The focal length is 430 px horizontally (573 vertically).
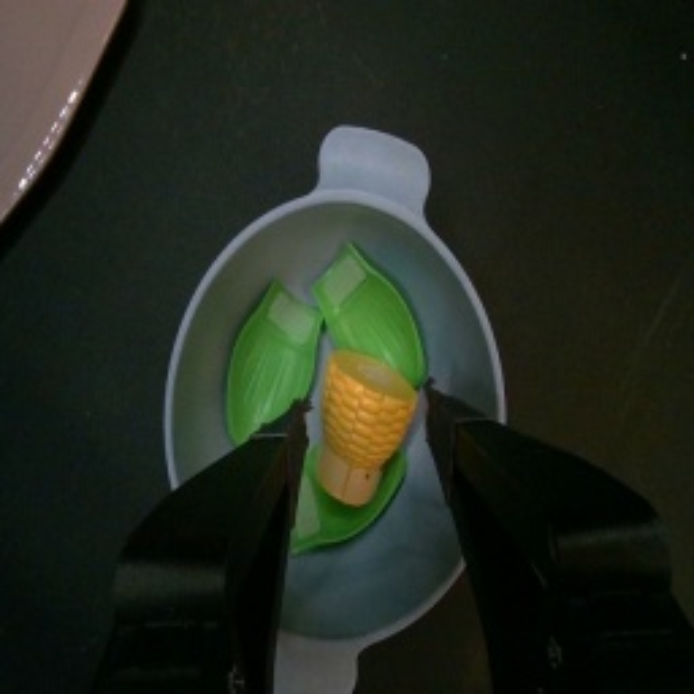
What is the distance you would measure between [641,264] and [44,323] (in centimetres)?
25.6

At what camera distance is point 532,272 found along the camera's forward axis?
181 mm

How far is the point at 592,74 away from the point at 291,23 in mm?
128

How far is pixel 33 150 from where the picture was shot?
173mm

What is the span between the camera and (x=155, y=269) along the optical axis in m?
0.177

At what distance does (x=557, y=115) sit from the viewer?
0.179 meters

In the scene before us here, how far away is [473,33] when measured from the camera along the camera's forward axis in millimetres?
177

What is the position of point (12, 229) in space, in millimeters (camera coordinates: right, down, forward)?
(-140, -38, 175)

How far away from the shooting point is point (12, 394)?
178 mm

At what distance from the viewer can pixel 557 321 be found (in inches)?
7.18

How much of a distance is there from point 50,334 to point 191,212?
71 millimetres

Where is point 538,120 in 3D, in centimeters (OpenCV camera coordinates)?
(8.0, -7.3, 17.9)

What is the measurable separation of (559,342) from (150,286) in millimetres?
175

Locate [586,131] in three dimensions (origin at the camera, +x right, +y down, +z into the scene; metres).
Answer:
(0.102, -0.070, 0.180)

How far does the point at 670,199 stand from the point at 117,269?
0.779 feet

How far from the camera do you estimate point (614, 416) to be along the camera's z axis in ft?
0.606

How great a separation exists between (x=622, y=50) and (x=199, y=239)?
18.9cm

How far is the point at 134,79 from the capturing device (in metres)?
0.177
